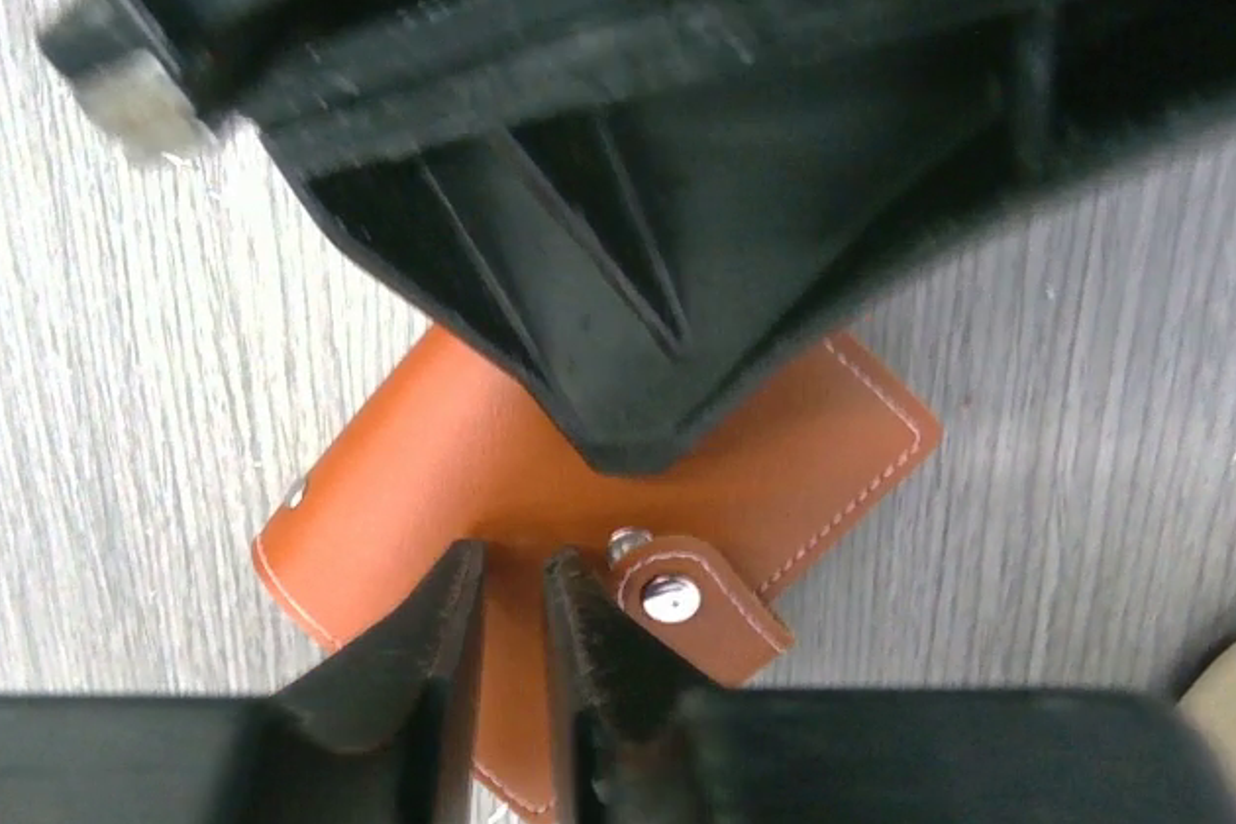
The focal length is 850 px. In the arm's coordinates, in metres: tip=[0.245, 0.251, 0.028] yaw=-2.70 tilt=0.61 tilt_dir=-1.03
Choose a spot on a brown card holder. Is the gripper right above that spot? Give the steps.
Brown card holder: at (452, 465)
Going straight down, the gripper lands at: (508, 560)
Offset right in the image ≈ -0.010 m
Offset up in the image ≈ 0.017 m
Image right, in the arm's axes = (cos(yaw), sin(yaw)) = (cos(-2.70), sin(-2.70)) = (-0.904, -0.427)
Image up, in the arm's axes = (-sin(yaw), cos(yaw)) = (0.427, -0.904)
Move = offset right × image right + offset up × image up = -0.010 × (-0.904, -0.427) + 0.017 × (0.427, -0.904) = (0.016, -0.011) m
Target = tip + move = (0.245, 0.251) + (0.016, -0.011) = (0.261, 0.240) m
Length of the move = √(0.016² + (-0.011)²) = 0.019 m
Lined up (within 0.02 m)? 0.019 < 0.02, so yes
